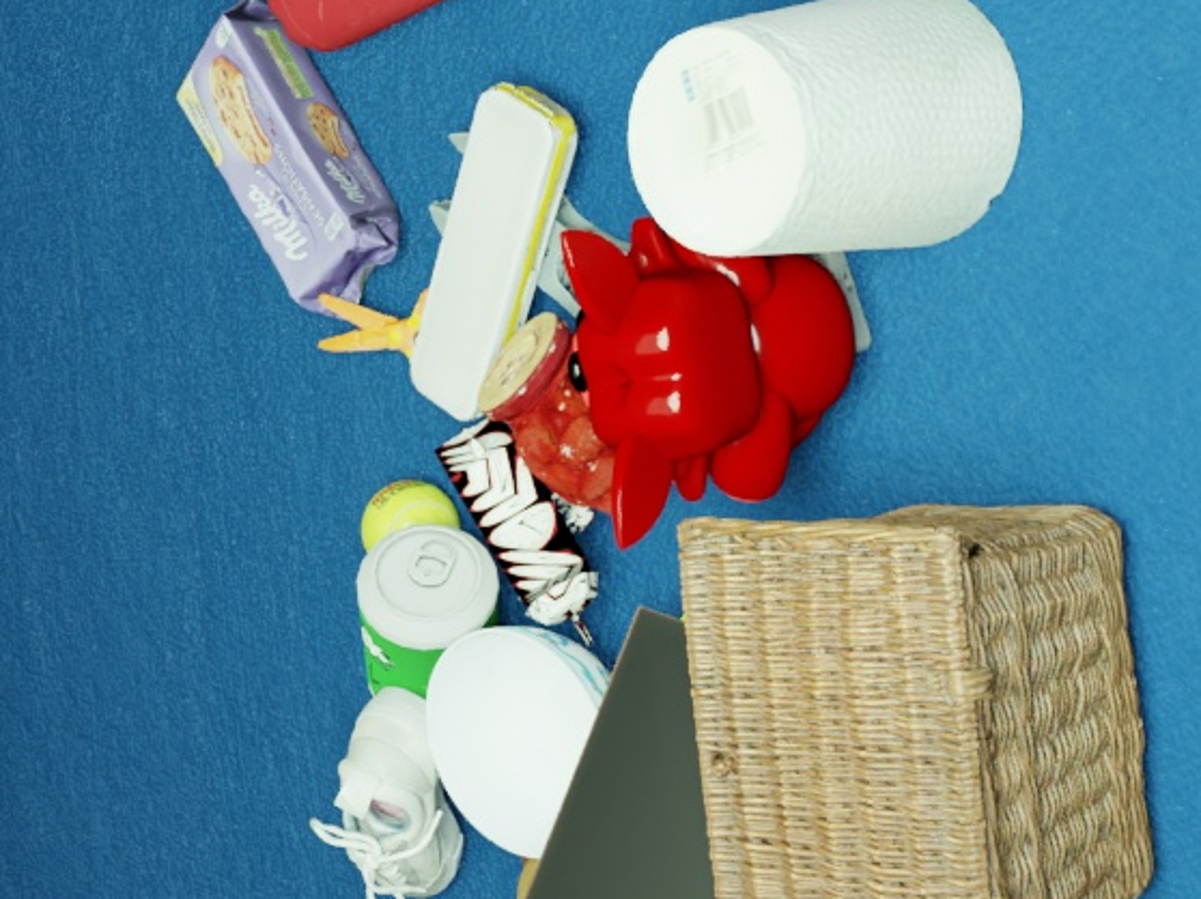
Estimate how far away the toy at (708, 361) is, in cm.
100.1
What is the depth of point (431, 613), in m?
1.223
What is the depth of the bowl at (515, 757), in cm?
120.6
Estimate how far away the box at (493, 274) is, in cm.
119.0
